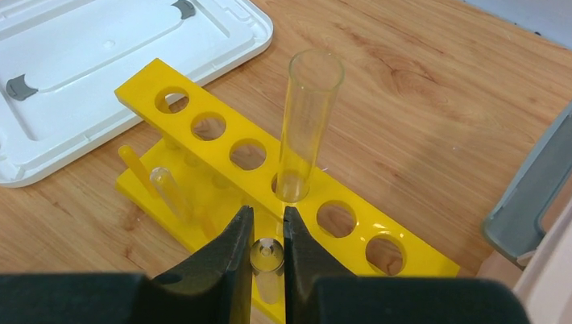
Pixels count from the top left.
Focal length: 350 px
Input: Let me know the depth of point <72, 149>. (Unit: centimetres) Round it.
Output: It's 30 centimetres away.
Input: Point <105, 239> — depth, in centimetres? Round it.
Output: The depth is 27 centimetres.
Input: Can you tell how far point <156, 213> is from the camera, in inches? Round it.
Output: It's roughly 10 inches from the lens.
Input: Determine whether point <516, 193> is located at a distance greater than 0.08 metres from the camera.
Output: yes
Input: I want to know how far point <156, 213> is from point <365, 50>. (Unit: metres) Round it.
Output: 0.27 metres or so.
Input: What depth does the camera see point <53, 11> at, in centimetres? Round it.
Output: I'd estimate 37 centimetres.
